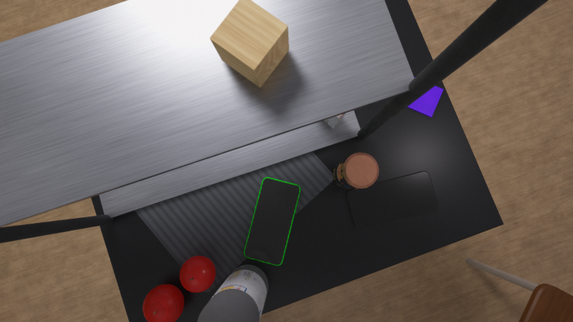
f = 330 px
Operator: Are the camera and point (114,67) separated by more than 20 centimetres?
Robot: yes
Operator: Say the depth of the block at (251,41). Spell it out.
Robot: twenty-nine centimetres
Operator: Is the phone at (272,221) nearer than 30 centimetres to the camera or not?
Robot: no
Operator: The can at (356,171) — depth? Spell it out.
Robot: forty-eight centimetres
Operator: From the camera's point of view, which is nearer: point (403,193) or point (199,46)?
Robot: point (199,46)
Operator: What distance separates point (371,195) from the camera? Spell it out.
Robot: sixty centimetres
